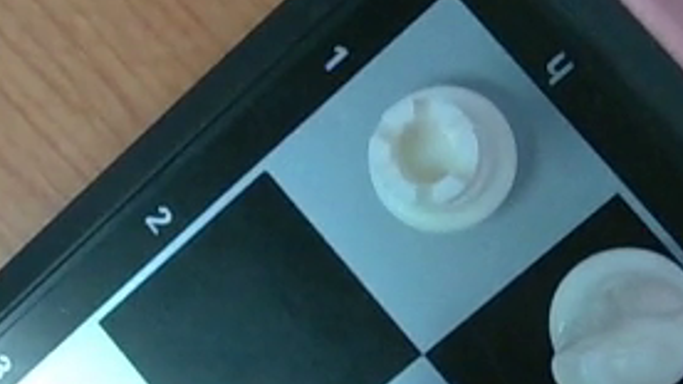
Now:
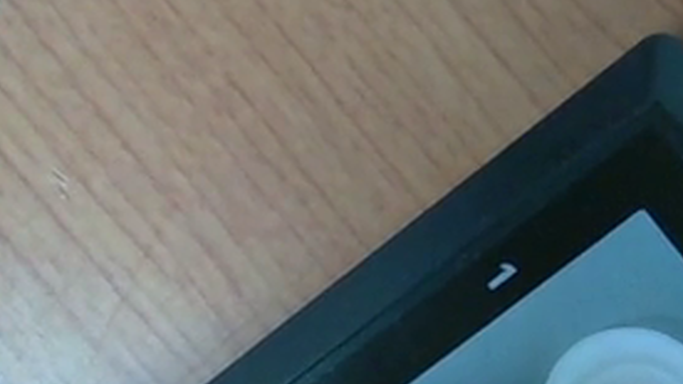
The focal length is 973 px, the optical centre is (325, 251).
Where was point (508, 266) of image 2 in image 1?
[341, 49]
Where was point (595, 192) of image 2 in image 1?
out of view
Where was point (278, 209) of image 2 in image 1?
[164, 40]
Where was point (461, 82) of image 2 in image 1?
out of view
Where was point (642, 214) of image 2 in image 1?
out of view
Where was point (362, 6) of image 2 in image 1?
out of view
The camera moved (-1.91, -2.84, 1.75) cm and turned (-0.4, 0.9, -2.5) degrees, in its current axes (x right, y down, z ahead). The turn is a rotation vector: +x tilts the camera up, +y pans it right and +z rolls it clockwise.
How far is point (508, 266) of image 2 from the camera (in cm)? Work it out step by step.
Match in image 1: (341, 49)
Lens distortion: small
Corrected for the turn = (341, 49) rotated by (0.4, -0.9, 2.5) degrees = (335, 43)
Disparity in y = 43 - 266 = -223 px
Pixels from centre = 43 - 251 = -208 px
Depth = (focal length × move down - pixels from centre × move ahead) / disparity = (973 × (-2.84) - (-208) × 1.75) / (-223) = (-2763.32 - (-364)) / (-223) = -2399.32 / (-223) = 10.8 cm
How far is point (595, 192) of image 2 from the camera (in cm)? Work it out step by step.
Match in image 1: out of view, so can't triangulate
Depth ≈ 10.5 cm
